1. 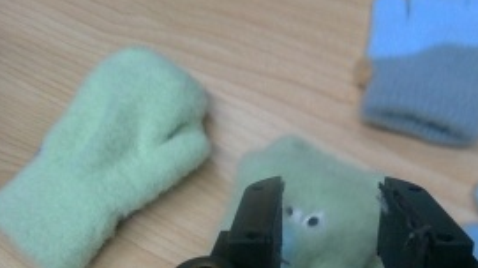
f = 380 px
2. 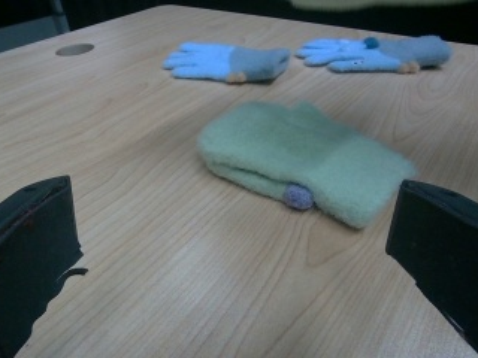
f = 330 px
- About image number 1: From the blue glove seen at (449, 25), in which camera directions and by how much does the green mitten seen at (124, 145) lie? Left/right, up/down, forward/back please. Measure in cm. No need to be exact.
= left 16, then down 7, then back 4
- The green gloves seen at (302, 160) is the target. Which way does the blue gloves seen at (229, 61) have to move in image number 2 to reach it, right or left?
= right
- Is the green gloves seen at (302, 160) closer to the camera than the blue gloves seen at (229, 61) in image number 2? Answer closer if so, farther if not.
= closer
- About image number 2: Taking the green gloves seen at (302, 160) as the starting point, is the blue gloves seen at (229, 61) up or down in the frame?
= up
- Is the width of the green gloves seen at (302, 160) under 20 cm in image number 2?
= yes
